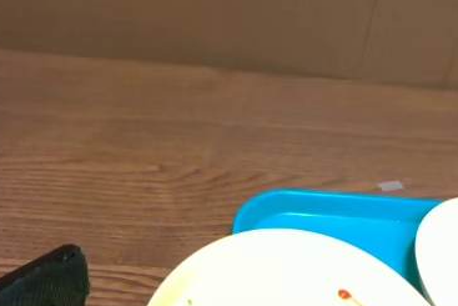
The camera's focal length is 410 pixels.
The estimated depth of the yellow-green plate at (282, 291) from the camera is 274 mm.
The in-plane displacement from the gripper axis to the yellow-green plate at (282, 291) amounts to 1 mm to the left and 150 mm down.
